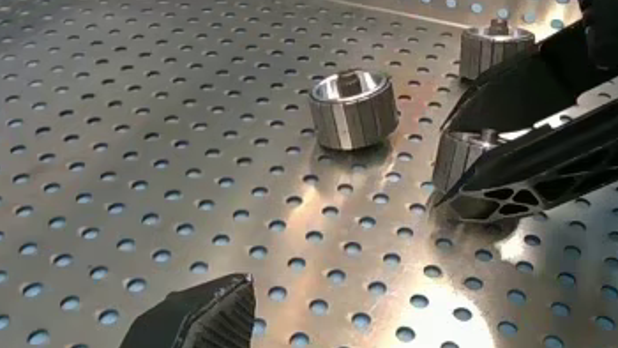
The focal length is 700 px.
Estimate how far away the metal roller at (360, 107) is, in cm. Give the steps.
Physical span ~ 3.5 cm
Endpoints: (312, 118), (394, 101)
Span in the image = sqrt((394 - 312)**2 + (118 - 101)**2) = 84 px
Distance = focal length * physical span / span in the image = 700 * 3.5 / 84 = 29.2 cm
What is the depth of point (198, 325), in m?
0.08
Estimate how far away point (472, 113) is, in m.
0.26
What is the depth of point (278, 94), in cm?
32.7
